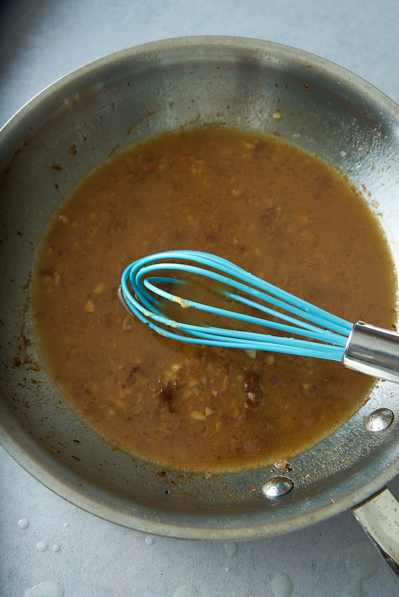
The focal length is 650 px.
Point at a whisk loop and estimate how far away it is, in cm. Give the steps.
Pixel: (247, 288)
Edges: (122, 277), (347, 338)
Size in pixels = √((347 - 122)² + (338 - 277)²) = 233 px
Actual size ≈ 12.6 cm
Distance from the camera = focal length · actual size / size in pixels = 650 · 12.6 / 233 = 35.2 cm
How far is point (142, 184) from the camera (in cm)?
41.7
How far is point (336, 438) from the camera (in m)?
0.365
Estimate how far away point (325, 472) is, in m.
0.353
